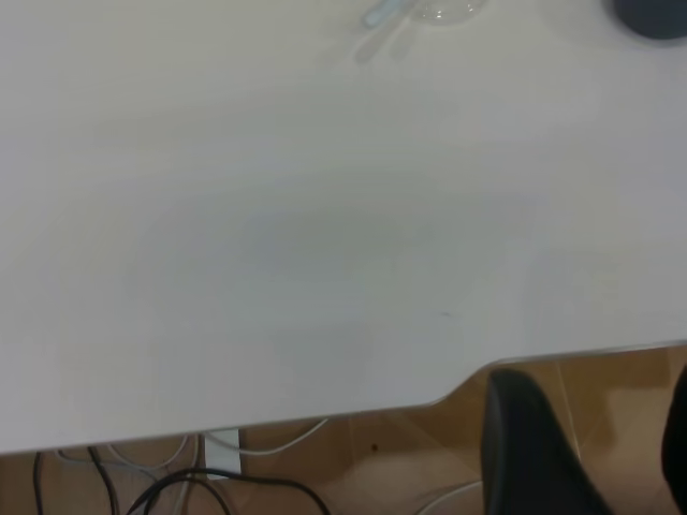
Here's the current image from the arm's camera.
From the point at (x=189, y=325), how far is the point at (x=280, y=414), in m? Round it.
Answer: Straight line: 0.1 meters.
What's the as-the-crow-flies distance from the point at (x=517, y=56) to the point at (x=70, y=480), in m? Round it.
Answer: Around 1.2 meters, point to point.
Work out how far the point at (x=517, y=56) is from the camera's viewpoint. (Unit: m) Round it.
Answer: That's 0.5 meters.
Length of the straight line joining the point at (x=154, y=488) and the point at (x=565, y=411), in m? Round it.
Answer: approx 0.8 meters
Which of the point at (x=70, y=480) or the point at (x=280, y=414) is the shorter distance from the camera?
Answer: Going with the point at (x=280, y=414).
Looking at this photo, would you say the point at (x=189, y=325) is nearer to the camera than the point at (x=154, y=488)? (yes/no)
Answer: Yes
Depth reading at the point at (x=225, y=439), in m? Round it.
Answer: Approximately 1.3 meters.
